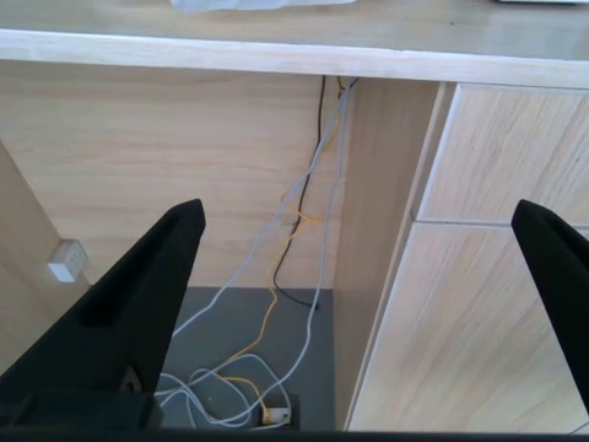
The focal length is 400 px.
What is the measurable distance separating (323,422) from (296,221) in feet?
1.655

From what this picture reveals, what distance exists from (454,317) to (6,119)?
0.934m

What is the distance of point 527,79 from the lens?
240 millimetres

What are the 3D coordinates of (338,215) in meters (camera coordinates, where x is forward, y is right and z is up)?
(1.011, 0.112, 0.011)

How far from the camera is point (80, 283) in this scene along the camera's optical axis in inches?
46.86

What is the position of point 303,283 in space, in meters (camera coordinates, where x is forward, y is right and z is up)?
(1.216, 0.033, -0.187)

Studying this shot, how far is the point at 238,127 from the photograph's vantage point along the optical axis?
0.865 meters

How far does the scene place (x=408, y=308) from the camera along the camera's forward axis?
17.06 inches

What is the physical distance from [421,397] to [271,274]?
64.9cm

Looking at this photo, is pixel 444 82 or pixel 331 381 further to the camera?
pixel 331 381

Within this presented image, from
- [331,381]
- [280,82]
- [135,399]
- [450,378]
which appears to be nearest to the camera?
[135,399]

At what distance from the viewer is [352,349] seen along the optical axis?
0.676 metres

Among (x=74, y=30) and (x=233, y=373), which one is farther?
(x=233, y=373)

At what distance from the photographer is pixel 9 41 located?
247mm

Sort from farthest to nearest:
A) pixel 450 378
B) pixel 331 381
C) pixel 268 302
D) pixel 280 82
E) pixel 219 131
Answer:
pixel 268 302, pixel 331 381, pixel 219 131, pixel 280 82, pixel 450 378

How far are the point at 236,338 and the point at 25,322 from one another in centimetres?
49.1

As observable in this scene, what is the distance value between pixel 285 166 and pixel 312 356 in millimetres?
523

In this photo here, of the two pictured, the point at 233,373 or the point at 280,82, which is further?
the point at 233,373

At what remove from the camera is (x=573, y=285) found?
92 millimetres

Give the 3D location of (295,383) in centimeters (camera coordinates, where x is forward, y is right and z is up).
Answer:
(105.7, 0.6, -42.3)

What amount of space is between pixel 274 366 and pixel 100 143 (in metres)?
0.680

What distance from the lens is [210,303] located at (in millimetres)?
1221

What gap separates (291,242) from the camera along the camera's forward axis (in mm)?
1098
